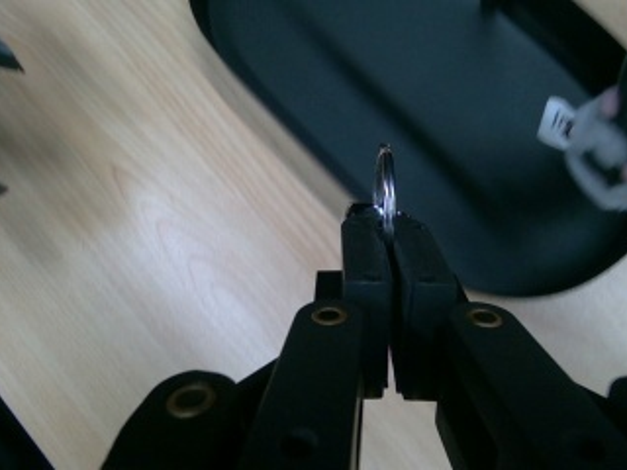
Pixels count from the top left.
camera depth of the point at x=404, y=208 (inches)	9
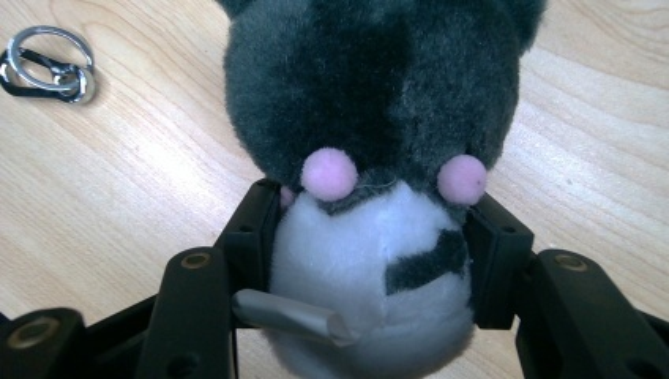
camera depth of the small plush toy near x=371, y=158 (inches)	3
